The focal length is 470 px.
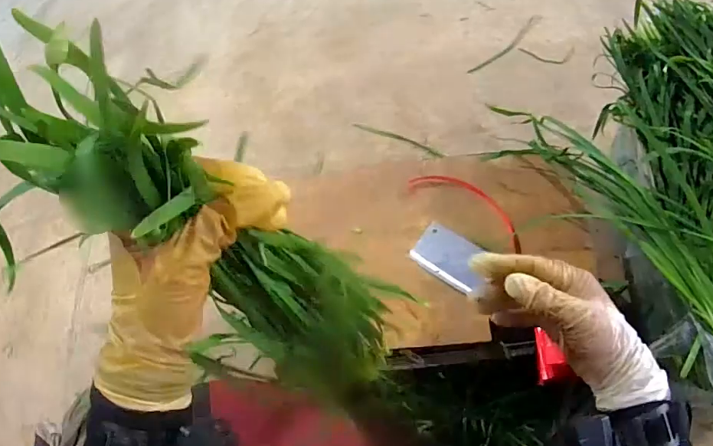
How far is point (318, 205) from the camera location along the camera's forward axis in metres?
0.781

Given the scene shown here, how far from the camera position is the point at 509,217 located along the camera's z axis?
0.675m

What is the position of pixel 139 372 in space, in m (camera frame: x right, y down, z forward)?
(-0.125, 0.082, 0.240)

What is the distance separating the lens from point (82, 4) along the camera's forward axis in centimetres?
182.2

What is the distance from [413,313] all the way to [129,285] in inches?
17.98

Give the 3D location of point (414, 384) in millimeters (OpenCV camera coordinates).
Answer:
(91, 250, 700)

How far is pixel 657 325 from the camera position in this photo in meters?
0.672

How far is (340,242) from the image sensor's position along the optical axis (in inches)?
28.62

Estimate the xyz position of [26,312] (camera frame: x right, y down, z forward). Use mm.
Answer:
(-922, 210, 1064)

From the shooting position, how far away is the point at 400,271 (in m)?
0.677

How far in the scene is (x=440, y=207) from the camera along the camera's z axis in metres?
0.702

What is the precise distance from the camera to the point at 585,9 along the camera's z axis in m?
1.268

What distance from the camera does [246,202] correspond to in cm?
25.0
